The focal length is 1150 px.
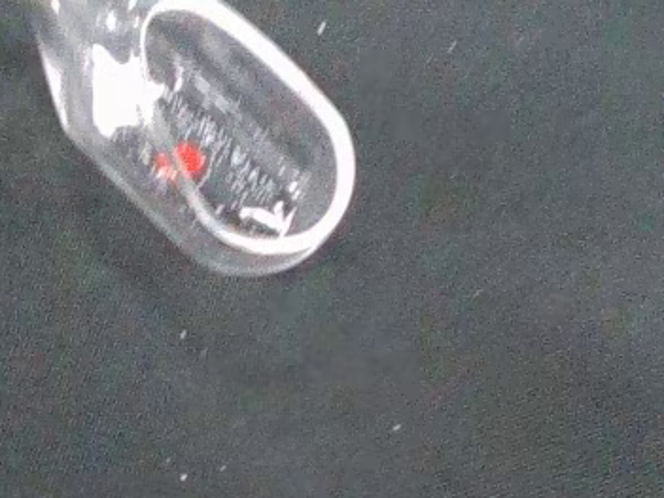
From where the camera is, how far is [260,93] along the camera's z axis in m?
0.212

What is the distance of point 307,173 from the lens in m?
0.213

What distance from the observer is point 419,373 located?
21.0 cm

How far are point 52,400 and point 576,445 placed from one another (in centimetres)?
9.4

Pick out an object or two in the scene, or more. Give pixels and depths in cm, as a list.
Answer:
- weighing funnel (222,142): 20.9 cm

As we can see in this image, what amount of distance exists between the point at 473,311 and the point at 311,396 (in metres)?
0.037

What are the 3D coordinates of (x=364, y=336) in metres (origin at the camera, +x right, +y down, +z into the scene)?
(0.006, 0.016, 0.211)

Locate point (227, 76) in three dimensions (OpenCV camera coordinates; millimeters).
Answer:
(-19, -31, 211)

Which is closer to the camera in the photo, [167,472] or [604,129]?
[167,472]

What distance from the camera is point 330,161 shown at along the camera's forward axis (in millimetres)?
215

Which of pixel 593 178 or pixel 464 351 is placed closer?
pixel 464 351

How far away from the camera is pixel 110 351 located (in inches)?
7.84

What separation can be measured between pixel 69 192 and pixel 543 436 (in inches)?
3.84

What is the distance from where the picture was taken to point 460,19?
0.827 ft

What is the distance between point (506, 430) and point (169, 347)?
6.2 centimetres

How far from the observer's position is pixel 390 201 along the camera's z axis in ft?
0.742

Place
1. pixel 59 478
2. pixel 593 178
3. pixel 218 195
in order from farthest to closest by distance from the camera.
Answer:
pixel 593 178, pixel 218 195, pixel 59 478

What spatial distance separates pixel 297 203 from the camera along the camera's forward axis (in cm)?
21.2
